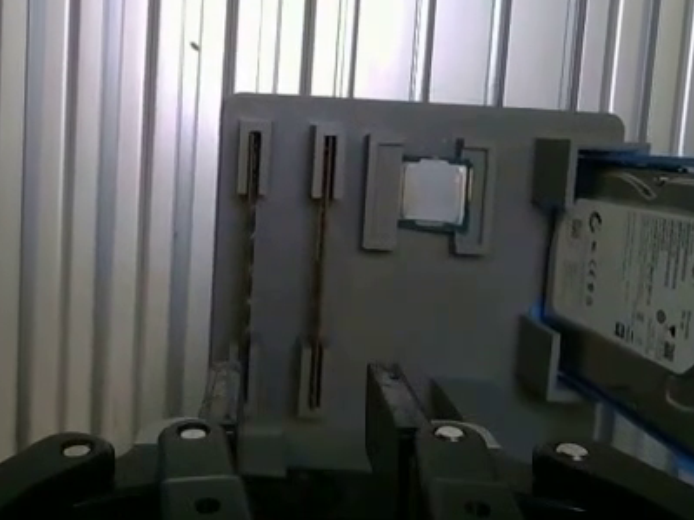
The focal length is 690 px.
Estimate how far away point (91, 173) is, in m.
0.356
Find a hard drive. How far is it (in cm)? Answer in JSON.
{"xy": [677, 308], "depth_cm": 25.3}
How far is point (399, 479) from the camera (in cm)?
11.6
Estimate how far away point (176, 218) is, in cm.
35.9
